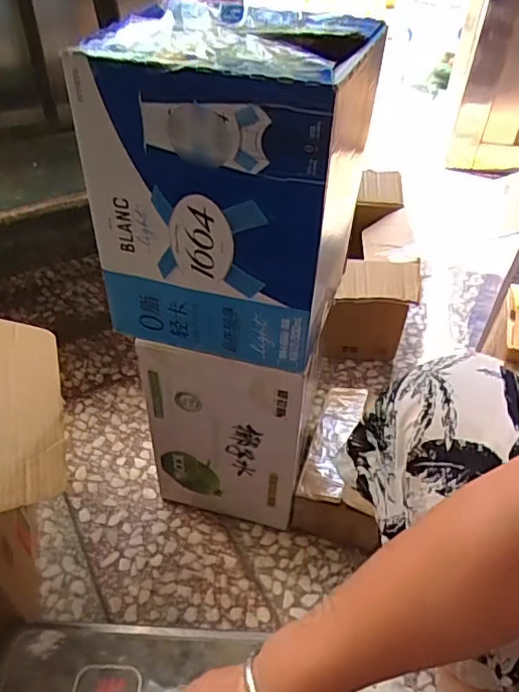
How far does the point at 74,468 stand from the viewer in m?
0.846

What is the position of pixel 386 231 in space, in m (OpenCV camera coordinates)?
(0.209, -0.188, 0.964)

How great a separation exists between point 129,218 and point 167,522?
1.482 feet

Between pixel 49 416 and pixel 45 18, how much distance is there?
2.339 ft

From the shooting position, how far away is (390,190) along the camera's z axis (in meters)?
0.974

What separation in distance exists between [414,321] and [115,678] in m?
0.786

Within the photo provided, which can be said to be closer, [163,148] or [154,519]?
[163,148]

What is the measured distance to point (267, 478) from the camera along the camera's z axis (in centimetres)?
70.8

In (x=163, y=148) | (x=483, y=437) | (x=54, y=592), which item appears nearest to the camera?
(x=483, y=437)

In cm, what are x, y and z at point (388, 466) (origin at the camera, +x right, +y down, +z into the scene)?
(10.1, 9.4, 45.3)

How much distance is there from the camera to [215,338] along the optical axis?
56.4 cm

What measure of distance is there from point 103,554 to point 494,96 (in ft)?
5.321

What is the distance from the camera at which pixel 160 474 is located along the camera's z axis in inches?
30.25

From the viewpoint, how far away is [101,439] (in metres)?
0.883

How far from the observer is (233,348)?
0.568 m

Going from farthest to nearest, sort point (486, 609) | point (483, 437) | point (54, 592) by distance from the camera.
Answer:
point (54, 592) > point (483, 437) > point (486, 609)

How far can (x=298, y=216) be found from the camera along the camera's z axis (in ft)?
1.510

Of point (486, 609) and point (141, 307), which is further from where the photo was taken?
point (141, 307)

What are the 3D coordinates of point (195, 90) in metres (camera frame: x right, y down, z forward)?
(-0.044, -0.178, 0.408)

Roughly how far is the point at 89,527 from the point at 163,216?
479 mm

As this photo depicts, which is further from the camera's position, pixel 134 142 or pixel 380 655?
pixel 134 142

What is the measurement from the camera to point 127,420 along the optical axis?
0.909m

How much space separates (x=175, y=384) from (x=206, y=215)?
0.223 metres
